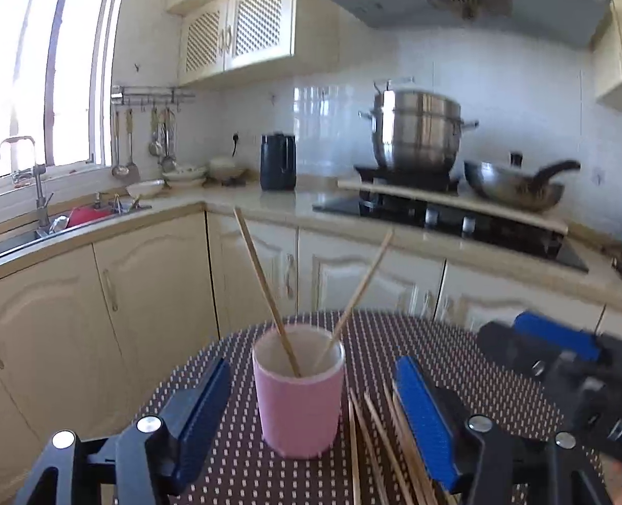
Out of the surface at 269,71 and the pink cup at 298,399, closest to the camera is the pink cup at 298,399.
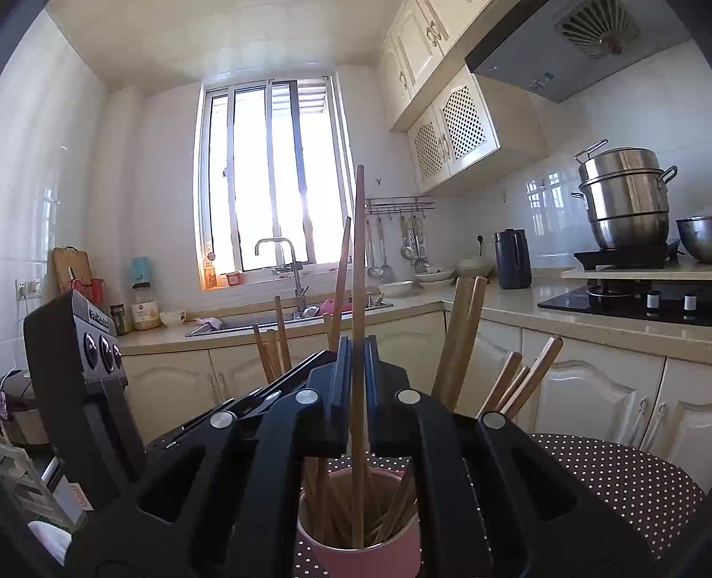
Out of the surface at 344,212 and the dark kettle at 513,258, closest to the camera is the dark kettle at 513,258.
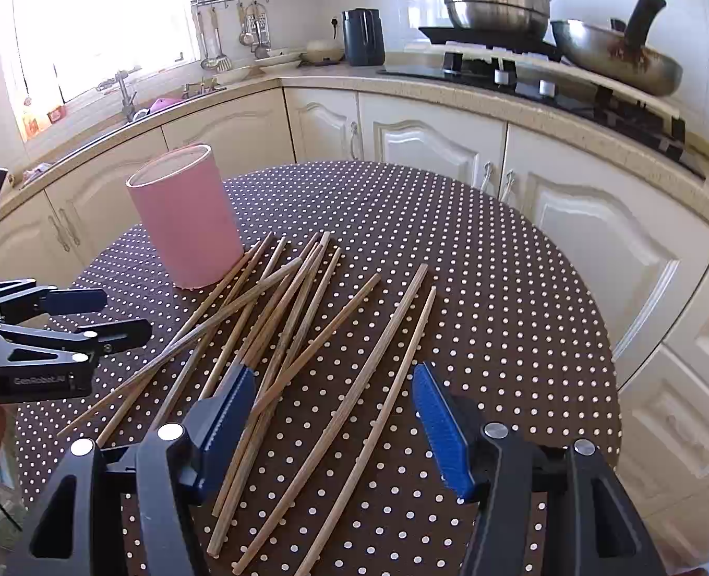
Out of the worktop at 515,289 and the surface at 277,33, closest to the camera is the worktop at 515,289.
